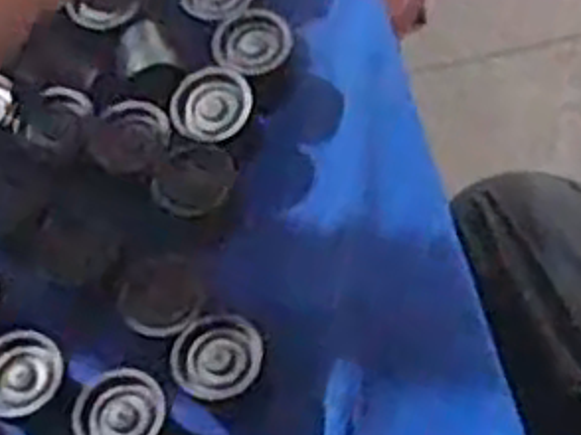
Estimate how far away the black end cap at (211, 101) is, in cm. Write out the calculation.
Edges: (169, 105), (253, 105)
Real span ≈ 3.7 cm
Apparent span = 253 - 169 = 84 px
Focal length ≈ 1180 px
Distance = focal length · real span / apparent span = 1180 · 3.7 / 84 = 52.0 cm
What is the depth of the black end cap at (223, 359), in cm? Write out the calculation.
Edges: (169, 359), (264, 359)
Real span ≈ 3.8 cm
Apparent span = 264 - 169 = 95 px
Distance = focal length · real span / apparent span = 1180 · 3.8 / 95 = 47.2 cm
